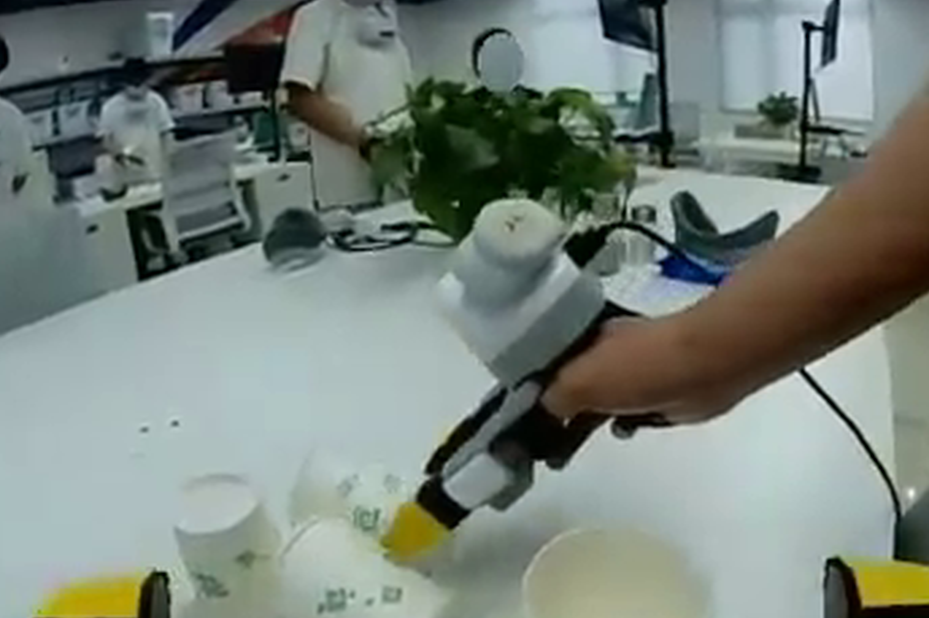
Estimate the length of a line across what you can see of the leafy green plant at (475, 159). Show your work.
Actual size ≈ 40.7 cm
Endpoints: (371, 152), (632, 172)
Size in pixels = √((632 − 371)² + (172 − 152)²) = 262 px
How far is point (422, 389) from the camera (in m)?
0.56
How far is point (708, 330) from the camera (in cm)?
24.3
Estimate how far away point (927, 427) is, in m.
1.62
